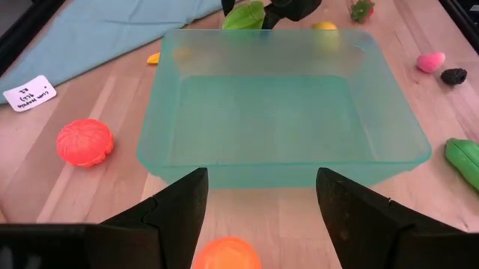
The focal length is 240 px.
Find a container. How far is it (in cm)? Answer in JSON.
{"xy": [278, 103], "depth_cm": 31.7}
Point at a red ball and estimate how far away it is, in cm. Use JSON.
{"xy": [85, 137], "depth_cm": 24.2}
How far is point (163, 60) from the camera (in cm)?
27.0
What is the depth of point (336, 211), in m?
0.087
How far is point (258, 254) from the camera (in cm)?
21.9
